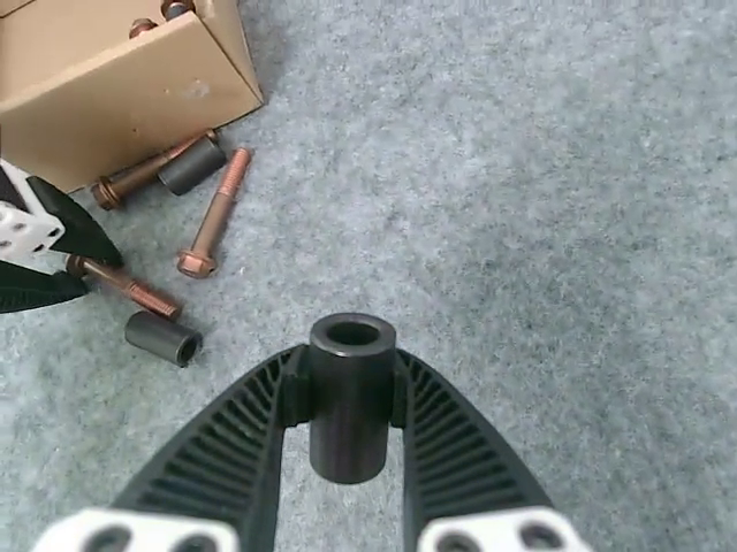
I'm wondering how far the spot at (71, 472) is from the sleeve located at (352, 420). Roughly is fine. around 20 cm
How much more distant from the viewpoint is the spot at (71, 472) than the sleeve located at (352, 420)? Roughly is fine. around 13 cm
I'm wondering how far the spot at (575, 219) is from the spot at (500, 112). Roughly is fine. around 7 cm
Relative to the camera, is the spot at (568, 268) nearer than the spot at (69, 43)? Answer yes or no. yes
